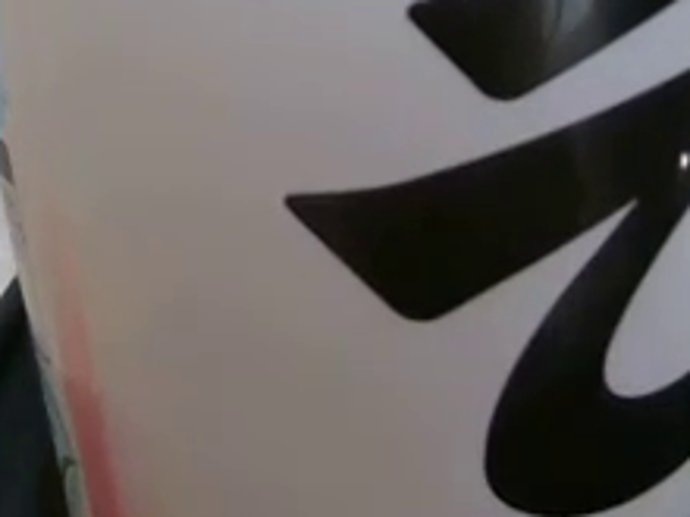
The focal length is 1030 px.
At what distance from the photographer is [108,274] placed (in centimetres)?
6.7

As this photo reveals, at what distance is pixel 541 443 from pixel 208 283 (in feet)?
0.084

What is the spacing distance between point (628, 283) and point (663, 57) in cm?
1.5

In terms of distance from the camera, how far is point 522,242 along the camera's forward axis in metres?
0.064

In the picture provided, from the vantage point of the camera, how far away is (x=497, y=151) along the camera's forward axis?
6.2 cm

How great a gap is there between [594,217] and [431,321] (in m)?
0.012

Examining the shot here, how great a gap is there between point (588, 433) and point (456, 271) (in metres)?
0.017

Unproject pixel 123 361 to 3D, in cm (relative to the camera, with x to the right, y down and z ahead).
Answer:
(-1.5, 0.7, 7.0)

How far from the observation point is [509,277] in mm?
65

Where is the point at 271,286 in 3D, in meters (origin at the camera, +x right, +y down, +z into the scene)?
(-0.005, 0.002, 0.064)

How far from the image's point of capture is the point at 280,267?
0.064 meters

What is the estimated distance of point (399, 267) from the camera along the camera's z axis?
2.51 inches

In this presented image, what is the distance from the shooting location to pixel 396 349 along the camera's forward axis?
6.6 cm

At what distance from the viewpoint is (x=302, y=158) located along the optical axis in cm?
6.1

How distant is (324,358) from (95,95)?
0.072 ft

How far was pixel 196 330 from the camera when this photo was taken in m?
0.067

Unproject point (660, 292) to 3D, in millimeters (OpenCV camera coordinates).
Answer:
(21, 2, 69)
